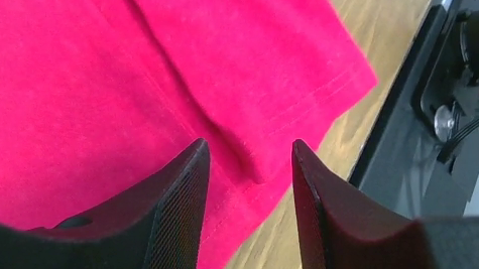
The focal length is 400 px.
Tell me how far the end effector's fingertips are from the cloth at 135,10. -> Measured from the fingertips, the cloth at 135,10 is 77 millimetres away.
